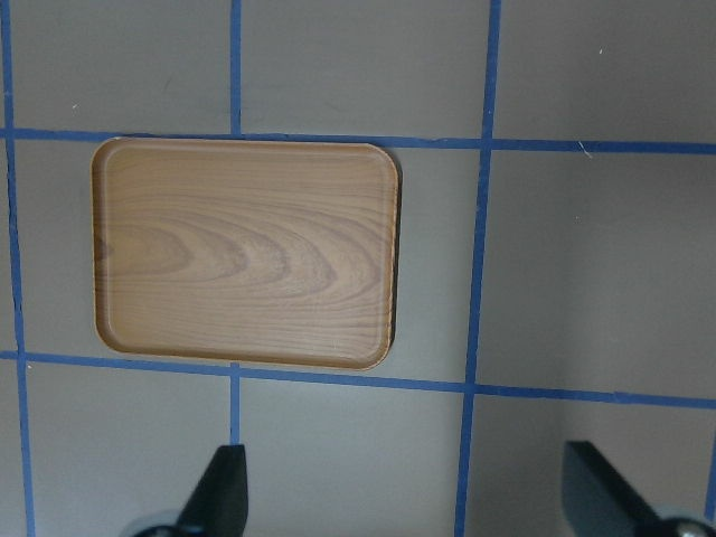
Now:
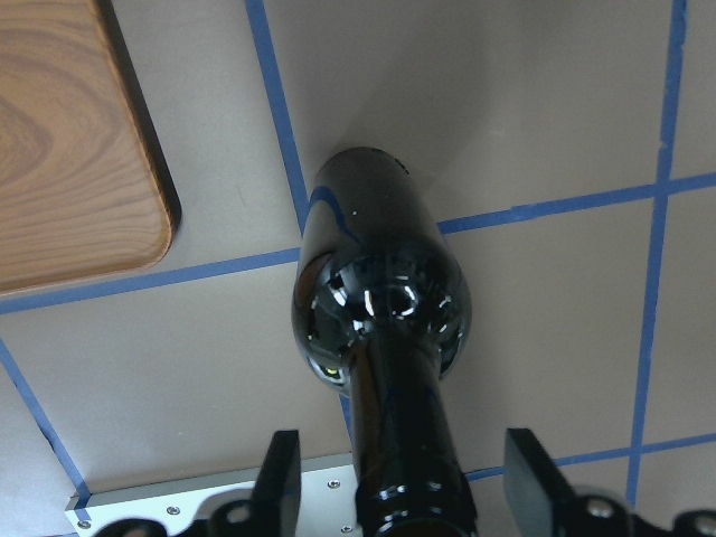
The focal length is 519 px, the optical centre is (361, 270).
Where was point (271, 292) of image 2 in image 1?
[432, 410]
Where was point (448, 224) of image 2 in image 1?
[568, 392]
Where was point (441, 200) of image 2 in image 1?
[566, 375]
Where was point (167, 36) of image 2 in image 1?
[424, 239]
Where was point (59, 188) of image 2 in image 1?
[327, 307]
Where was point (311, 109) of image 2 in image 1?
[496, 297]
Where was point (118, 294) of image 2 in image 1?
[330, 384]
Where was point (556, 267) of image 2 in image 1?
[641, 445]
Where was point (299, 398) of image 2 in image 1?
[425, 501]
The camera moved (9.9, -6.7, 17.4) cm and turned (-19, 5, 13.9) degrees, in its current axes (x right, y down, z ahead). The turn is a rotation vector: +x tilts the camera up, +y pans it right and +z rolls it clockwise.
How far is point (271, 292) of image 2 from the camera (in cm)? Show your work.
Same point in image 1: (432, 410)
Lens distortion: small
With the camera's turn undone = (432, 410) rotated by (19, -5, -13.9) degrees = (395, 221)
Disparity in x = 395 - 271 = 124 px
Pixels from centre = 395 - 361 = 34 px
Depth = (focal length * move right - pixels from centre * move ahead) / disparity = (519 * 9.9 - 34 * 17.4) / 124 = (5138.1 - 591.6) / 124 = 4546.5 / 124 = 36.7 cm
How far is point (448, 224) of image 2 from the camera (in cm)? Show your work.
Same point in image 1: (568, 392)
Lens distortion: small
With the camera's turn undone = (568, 392) rotated by (19, -5, -13.9) degrees = (518, 172)
Disparity in x = 518 - 448 = 70 px
Pixels from centre = 518 - 361 = 157 px
Depth = (focal length * move right - pixels from centre * move ahead) / disparity = (519 * 9.9 - 157 * 17.4) / 70 = (5138.1 - 2731.8) / 70 = 2406.3 / 70 = 34.4 cm
